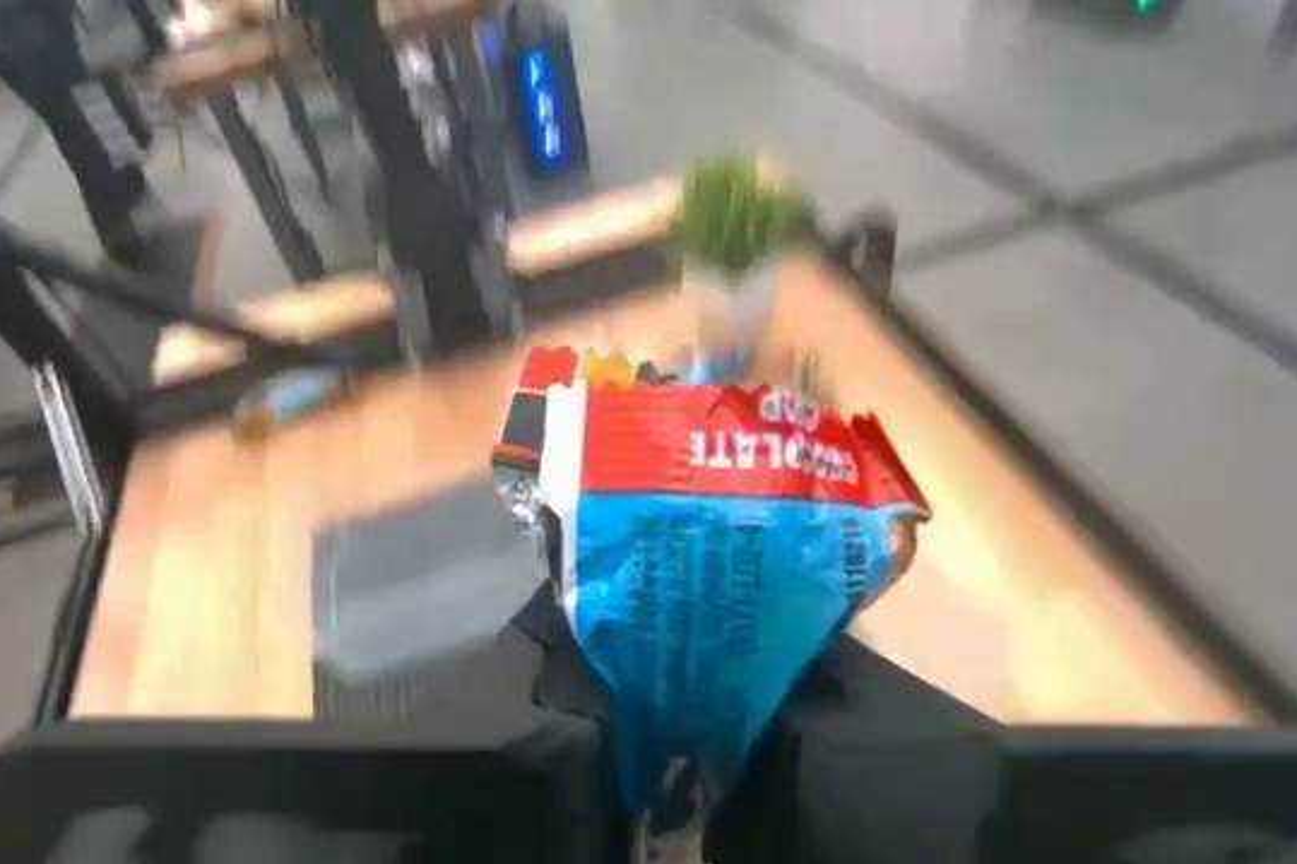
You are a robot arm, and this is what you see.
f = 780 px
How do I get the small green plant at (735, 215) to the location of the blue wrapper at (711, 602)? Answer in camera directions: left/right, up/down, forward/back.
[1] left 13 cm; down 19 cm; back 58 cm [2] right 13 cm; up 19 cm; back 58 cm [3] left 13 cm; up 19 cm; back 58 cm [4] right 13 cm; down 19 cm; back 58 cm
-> 1
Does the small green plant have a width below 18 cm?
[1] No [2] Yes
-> 2
